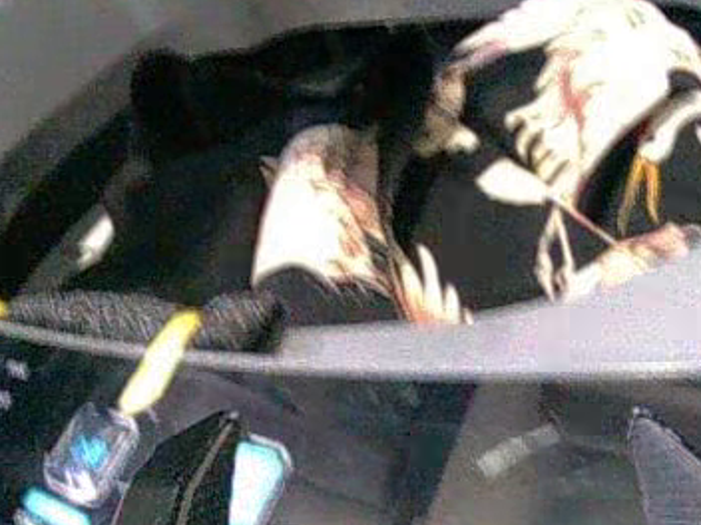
the spot at pixel (x=409, y=438) camera distance - 13.9 cm
more distant of the spot at pixel (x=474, y=227) / the spot at pixel (x=249, y=444) - The spot at pixel (x=474, y=227)
range to the spot at pixel (x=138, y=88) - 49.1 cm
